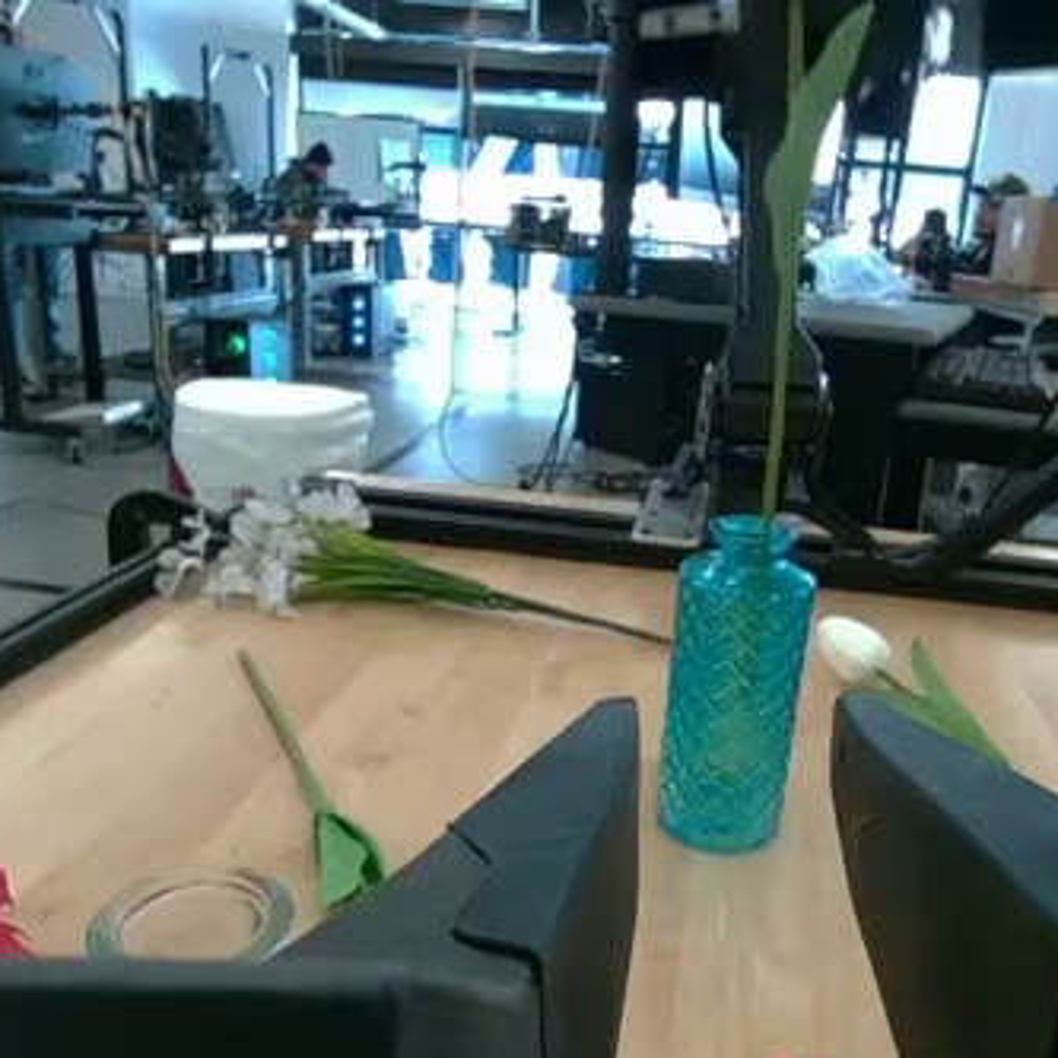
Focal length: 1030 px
Told to pick the object farther right in the photo, which should the robot choose: the broad green leaf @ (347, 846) or the blue vase?
A) the broad green leaf
B) the blue vase
B
Cropping slivers off the image's upper edge, which object is lost sooner, the blue vase or the broad green leaf?
A) the broad green leaf
B) the blue vase
B
If the image were mirrored left-to-right, which side would the broad green leaf be on relative to the blue vase, right or left?
A) right
B) left
A
